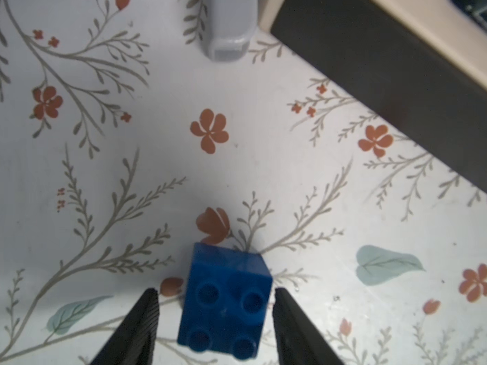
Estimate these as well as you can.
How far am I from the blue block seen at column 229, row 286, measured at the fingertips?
Distance is 0.6 in.

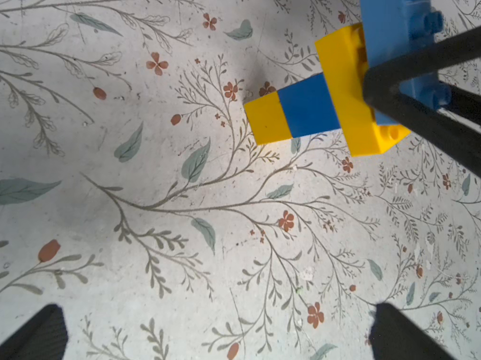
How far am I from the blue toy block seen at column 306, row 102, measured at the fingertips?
Distance is 4.9 in.

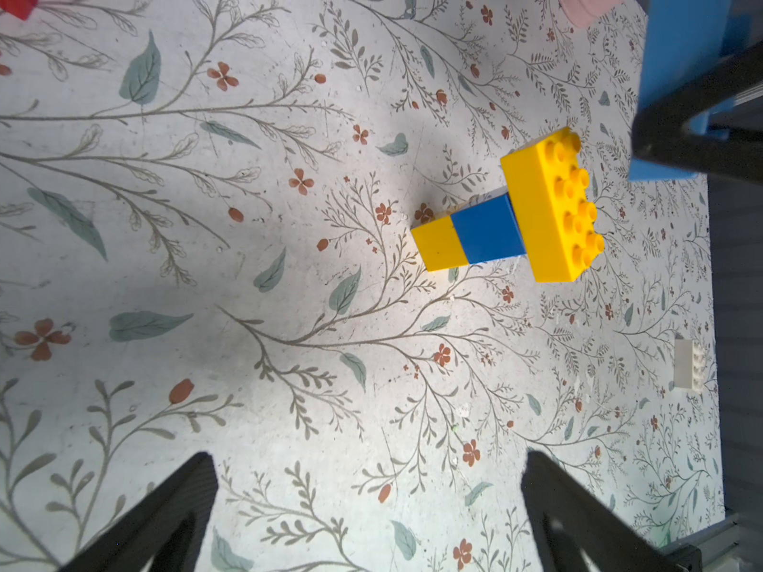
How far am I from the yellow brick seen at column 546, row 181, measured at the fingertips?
Distance is 4.9 in.

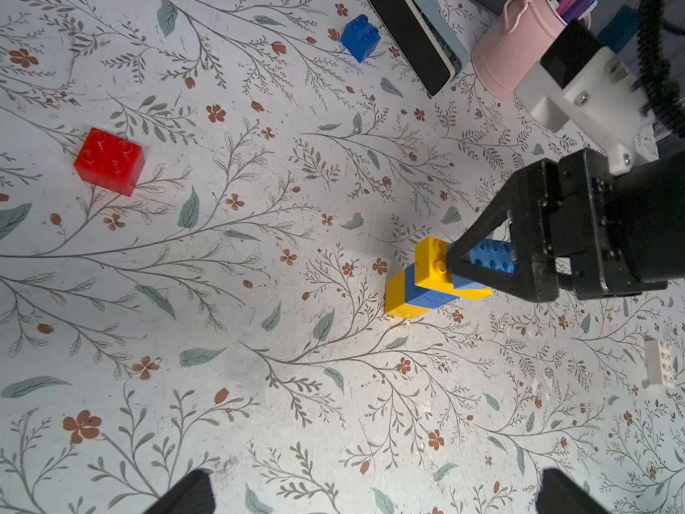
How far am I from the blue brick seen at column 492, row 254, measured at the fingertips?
Distance is 6.3 in.

